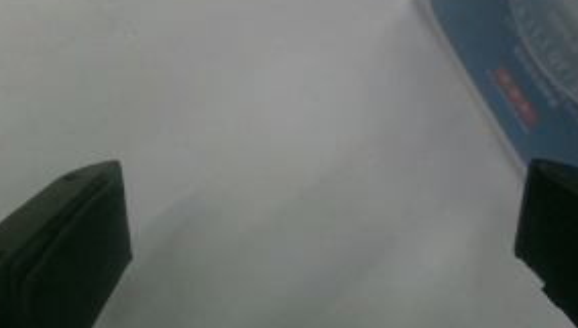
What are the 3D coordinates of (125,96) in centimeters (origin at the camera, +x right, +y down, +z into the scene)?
(-5.0, -2.0, 13.2)

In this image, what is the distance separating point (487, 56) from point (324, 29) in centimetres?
5.3

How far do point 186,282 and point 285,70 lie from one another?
7.2cm

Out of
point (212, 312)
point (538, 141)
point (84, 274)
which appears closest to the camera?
point (84, 274)

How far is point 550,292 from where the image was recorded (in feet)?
0.281

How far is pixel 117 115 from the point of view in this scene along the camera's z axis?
129 mm

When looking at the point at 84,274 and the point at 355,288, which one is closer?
the point at 84,274

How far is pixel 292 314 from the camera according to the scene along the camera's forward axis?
119mm

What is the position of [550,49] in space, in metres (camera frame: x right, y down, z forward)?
(0.071, -0.031, 0.120)

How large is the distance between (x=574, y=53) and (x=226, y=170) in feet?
0.322

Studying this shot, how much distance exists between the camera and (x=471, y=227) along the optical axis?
0.136m

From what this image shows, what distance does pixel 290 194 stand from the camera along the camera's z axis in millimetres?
130

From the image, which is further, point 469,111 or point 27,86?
point 469,111

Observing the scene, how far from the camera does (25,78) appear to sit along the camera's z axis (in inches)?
5.07

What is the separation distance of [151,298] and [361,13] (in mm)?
115

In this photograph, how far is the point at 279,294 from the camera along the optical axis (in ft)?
0.396

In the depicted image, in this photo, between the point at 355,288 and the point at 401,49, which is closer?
the point at 355,288

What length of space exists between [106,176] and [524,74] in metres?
0.119

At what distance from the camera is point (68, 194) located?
0.247 ft

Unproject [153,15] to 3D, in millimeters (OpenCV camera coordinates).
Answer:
(-45, -49, 142)

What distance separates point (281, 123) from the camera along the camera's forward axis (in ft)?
0.448

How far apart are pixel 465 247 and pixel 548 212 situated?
5.1cm

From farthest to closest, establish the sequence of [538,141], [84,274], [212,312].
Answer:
[538,141], [212,312], [84,274]
